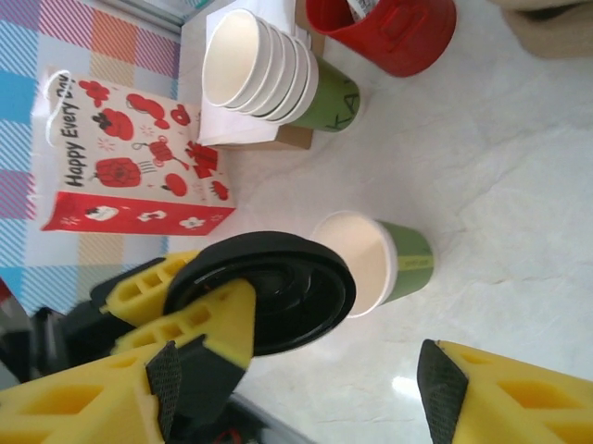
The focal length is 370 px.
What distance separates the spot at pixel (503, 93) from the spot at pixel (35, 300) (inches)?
31.5 inches
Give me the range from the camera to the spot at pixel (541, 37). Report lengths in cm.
23.0 centimeters
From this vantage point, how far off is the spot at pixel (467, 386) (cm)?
6.8 centimeters
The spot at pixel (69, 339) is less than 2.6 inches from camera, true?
Nope
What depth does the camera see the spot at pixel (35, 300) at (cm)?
67.6 centimeters
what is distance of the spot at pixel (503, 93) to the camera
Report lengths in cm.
32.0 centimeters
